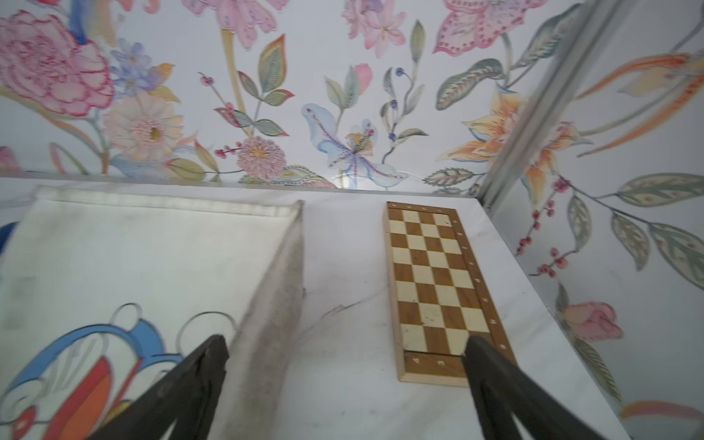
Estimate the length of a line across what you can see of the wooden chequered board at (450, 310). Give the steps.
Actual size ≈ 23.9 cm
Opposite edges: (441, 208), (458, 385)
Size in the image = sqrt((458 - 441)^2 + (385 - 208)^2) = 178 px
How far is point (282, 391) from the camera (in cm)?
24.5
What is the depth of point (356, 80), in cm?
39.6
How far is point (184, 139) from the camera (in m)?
0.431
